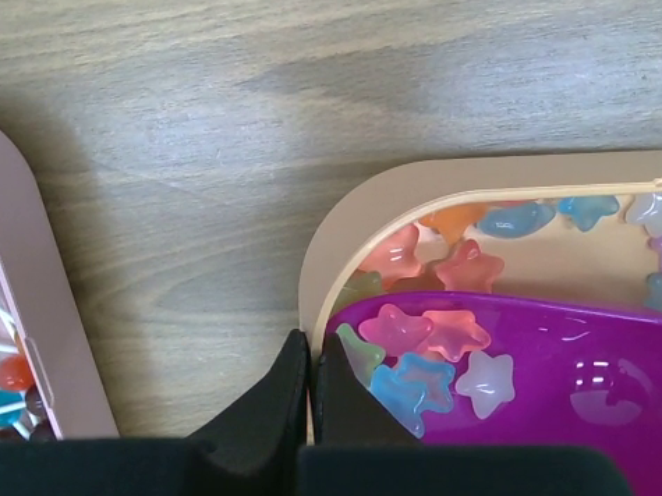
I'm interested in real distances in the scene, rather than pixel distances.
The vector from pixel x=565, y=42 to pixel x=101, y=390 has a length of 21.6 cm.
Along the camera's viewing axis, pixel x=565, y=42 is 19.5 cm out.
The estimated depth of pixel x=193, y=351 from the camera is 22.0 cm.
The camera sees pixel x=336, y=135 at a depth of 20.1 cm.
